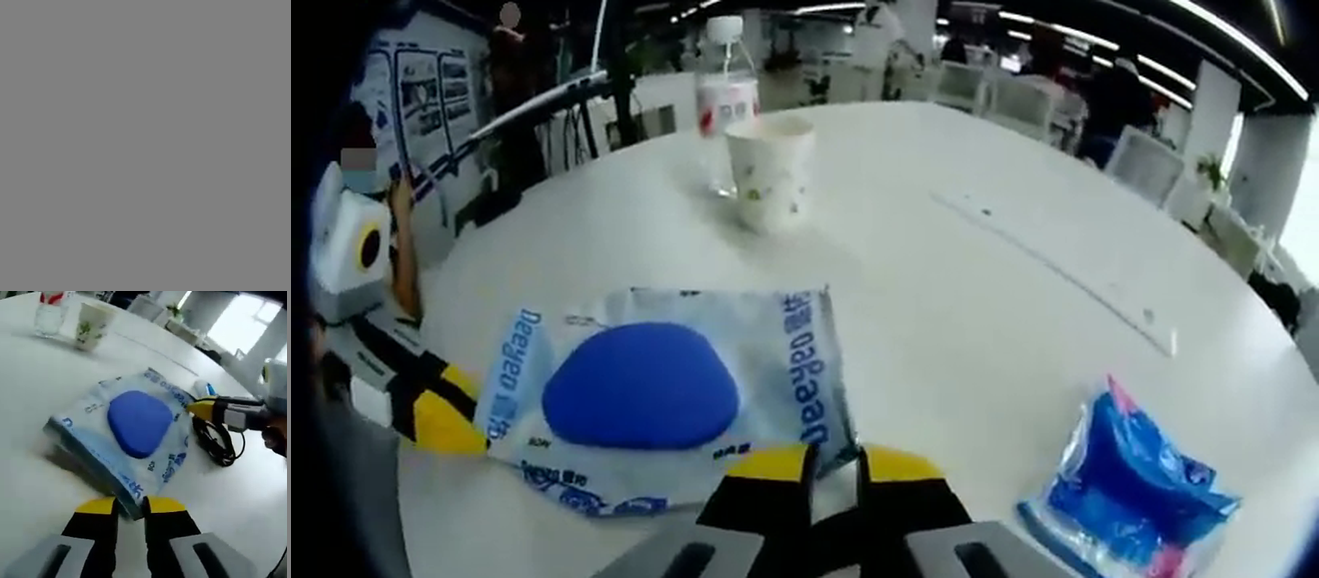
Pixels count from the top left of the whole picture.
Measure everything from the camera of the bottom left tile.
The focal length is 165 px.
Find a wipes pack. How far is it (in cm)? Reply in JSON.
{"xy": [126, 435], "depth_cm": 16.3}
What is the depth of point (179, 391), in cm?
25.7
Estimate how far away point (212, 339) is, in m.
3.225
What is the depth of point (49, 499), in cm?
10.3
